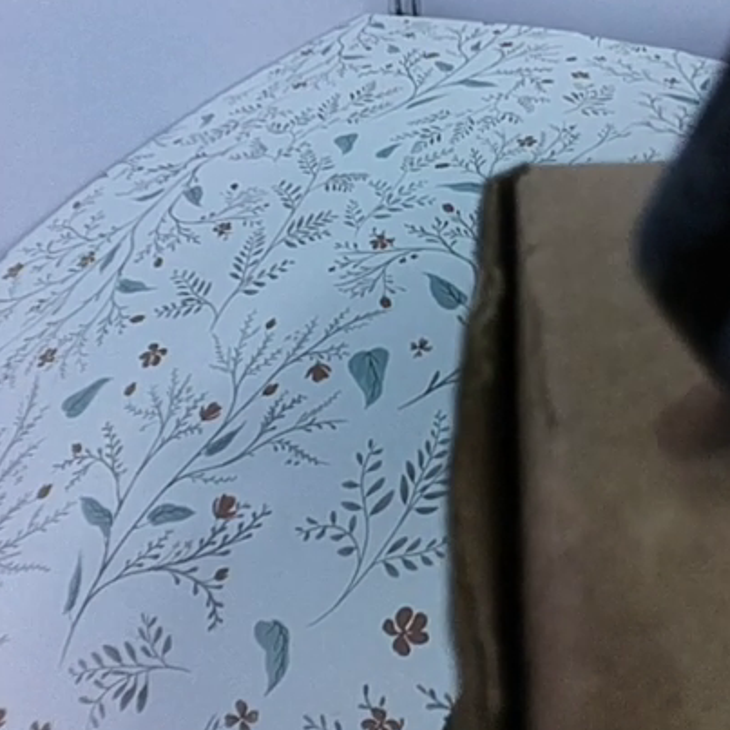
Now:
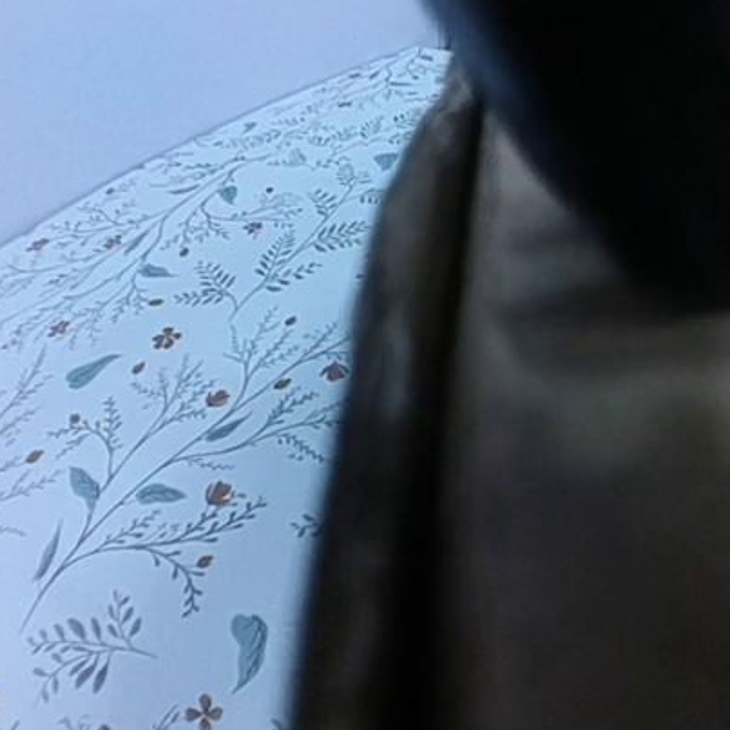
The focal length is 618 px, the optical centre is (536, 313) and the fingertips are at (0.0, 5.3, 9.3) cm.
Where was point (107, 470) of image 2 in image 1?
[116, 496]
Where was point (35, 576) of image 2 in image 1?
[65, 609]
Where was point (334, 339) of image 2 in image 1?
[314, 339]
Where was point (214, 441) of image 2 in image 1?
[213, 454]
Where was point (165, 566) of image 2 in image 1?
[185, 583]
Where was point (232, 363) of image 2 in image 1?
[220, 373]
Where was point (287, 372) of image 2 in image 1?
[273, 377]
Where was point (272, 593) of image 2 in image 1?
[288, 596]
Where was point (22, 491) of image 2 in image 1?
[39, 527]
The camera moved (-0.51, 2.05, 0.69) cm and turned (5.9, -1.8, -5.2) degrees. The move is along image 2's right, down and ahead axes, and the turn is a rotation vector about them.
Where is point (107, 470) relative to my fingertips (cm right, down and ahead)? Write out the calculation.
Same point in image 1: (116, 496)
Lens distortion: noticeable, but triangulation still works here
Corrected for the turn = (116, 496) rotated by (-5.9, 1.8, 5.2) degrees = (113, 524)
Parallax in y = 524 - 470 = 54 px
Pixels from centre = 524 - 313 = 211 px
Depth = (focal length · move down - pixels from centre · move ahead) / parallax = (618 · 2.05 - 211 · 0.69) / 54 = (1266.9 - 145.59) / 54 = 1121.31 / 54 = 20.8 cm
Right of the camera ≈ -17.7 cm
Down from the camera ≈ 6.4 cm
From the fingertips = (right, down, depth) - fingertips = (-17.7, 6.4, 20.8) - (0.0, 5.3, 9.3) = (-17.7, 1.1, 11.5) cm
If I closed now, would that point be between the fingertips? no
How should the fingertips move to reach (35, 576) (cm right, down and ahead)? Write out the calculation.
Same point in image 1: (65, 609)
Lens distortion: noticeable, but triangulation still works here
Corrected for the turn = (65, 609) rotated by (-5.9, 1.8, 5.2) degrees = (43, 637)
Parallax in y = 637 - 576 = 61 px
Pixels from centre = 637 - 313 = 324 px
Depth = (focal length · move down - pixels from centre · move ahead) / parallax = (618 · 2.05 - 324 · 0.69) / 61 = (1266.9 - 223.56) / 61 = 1043.34 / 61 = 17.1 cm
Right of the camera ≈ -19.6 cm
Down from the camera ≈ 10.2 cm
From the fingertips = (right, down, depth) - fingertips = (-19.6, 10.2, 17.1) - (0.0, 5.3, 9.3) = (-19.6, 4.9, 7.8) cm
If I closed now, would that point be between the fingertips? no
